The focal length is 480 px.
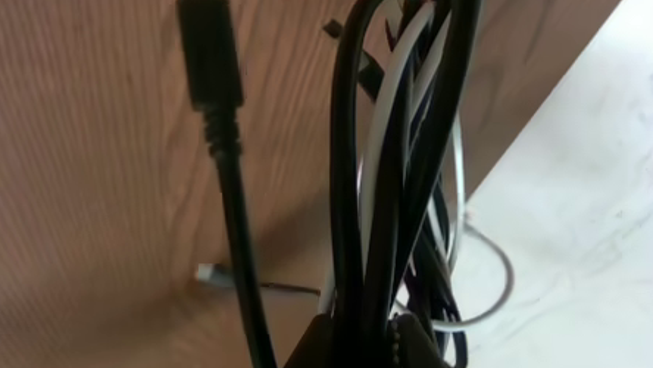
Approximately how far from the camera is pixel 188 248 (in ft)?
1.428

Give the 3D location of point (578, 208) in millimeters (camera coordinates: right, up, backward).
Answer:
(242, -23, -439)

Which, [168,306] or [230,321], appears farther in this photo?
[230,321]

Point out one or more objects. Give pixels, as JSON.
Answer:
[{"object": "black cable", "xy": [234, 228]}]

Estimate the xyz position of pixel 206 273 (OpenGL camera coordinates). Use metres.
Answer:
(-0.117, -0.087, -0.483)

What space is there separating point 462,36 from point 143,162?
0.888 ft

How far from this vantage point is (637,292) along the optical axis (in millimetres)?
398

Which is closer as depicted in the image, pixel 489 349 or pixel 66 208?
pixel 66 208

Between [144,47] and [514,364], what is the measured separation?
0.528 meters

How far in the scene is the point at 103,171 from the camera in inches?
12.58

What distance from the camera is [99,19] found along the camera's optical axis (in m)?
0.234

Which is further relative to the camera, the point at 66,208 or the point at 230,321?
the point at 230,321

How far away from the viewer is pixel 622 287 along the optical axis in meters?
0.409

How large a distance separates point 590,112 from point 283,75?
0.936 ft

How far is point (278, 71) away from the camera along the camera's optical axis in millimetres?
300

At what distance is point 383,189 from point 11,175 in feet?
0.922

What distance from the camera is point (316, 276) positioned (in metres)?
0.599

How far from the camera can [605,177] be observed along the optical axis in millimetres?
407
